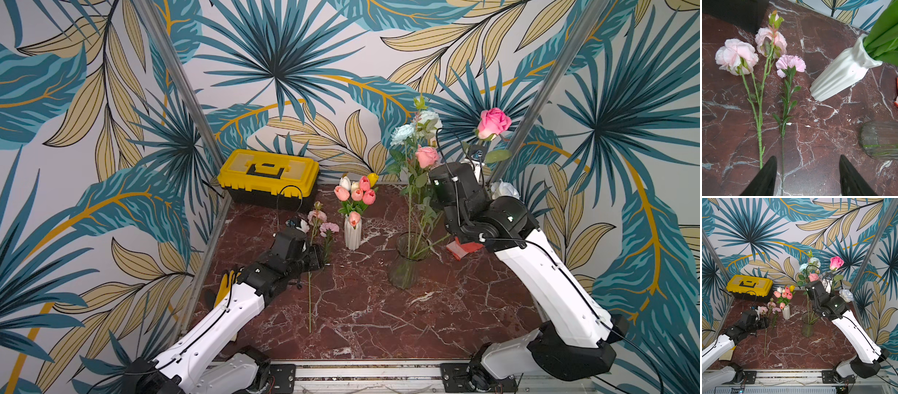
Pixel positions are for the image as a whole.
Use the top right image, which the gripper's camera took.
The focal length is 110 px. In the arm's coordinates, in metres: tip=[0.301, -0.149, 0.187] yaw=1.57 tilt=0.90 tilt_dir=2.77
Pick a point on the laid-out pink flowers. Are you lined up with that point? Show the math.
Laid-out pink flowers: at (736, 56)
Going straight down, the gripper lands at: (774, 148)
Offset right in the picture ~ -0.098 m
Offset up in the picture ~ 0.162 m
Picture right, in the arm's axes = (cos(yaw), sin(yaw)) = (cos(1.57), sin(1.57)) = (0.001, 1.000)
Picture up, in the arm's axes = (-sin(yaw), cos(yaw)) = (-1.000, 0.001)
Move = offset right * picture right + offset up * picture up = -0.098 * (0.001, 1.000) + 0.162 * (-1.000, 0.001) = (-0.162, -0.098) m
Target = tip + move = (0.301, -0.149) + (-0.162, -0.098) = (0.139, -0.247) m
Length of the move = sqrt((-0.162)**2 + (-0.098)**2) = 0.189 m
Lined up (within 0.02 m)? 0.189 >= 0.02, so no
